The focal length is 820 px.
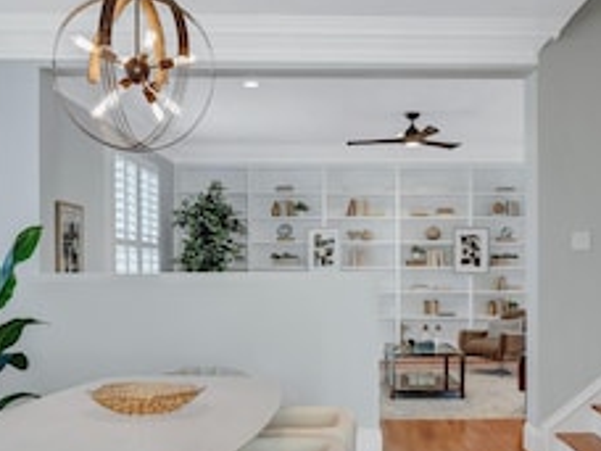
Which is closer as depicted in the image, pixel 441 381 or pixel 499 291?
pixel 441 381

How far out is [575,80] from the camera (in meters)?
5.17

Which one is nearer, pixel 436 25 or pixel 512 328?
pixel 436 25

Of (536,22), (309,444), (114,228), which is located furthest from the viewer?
(114,228)

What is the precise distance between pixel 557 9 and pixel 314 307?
7.56 feet

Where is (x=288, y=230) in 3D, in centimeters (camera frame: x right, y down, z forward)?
(-13, 8, 1102)

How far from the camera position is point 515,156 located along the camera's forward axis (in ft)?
34.5

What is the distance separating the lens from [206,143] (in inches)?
406

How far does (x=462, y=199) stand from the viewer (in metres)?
10.8

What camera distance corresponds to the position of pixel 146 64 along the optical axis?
2.87 metres

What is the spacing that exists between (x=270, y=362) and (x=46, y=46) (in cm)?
240

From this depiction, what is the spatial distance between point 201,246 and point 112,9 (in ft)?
23.9

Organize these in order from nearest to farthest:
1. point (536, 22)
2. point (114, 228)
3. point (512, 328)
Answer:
point (536, 22) < point (114, 228) < point (512, 328)

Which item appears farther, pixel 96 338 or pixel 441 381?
pixel 441 381

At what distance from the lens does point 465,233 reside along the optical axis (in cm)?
1064

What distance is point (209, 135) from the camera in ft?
31.9

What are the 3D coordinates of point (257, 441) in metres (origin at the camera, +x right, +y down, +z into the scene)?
(-0.14, 0.73, 2.78)

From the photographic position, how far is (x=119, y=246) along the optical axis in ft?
26.4

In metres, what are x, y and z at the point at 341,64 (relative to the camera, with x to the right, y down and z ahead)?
(0.28, -1.03, 5.31)

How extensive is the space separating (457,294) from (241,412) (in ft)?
27.4

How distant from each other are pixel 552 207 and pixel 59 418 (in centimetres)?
350

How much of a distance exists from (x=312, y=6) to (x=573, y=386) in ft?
9.32

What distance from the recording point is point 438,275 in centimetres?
1077
